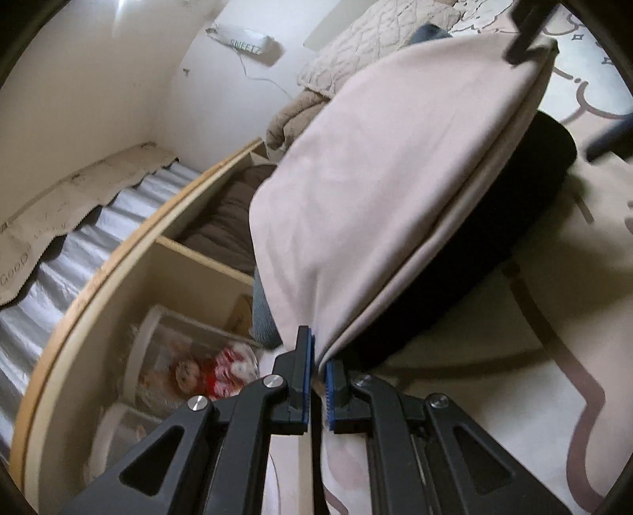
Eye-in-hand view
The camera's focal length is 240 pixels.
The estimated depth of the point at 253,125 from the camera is 106.3 cm.
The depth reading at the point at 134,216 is 67.8 cm.
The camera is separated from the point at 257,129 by 107.7 cm.
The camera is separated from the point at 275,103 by 100.2 cm.
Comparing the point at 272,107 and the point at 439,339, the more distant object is the point at 272,107.
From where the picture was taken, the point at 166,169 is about 98.3 cm away.
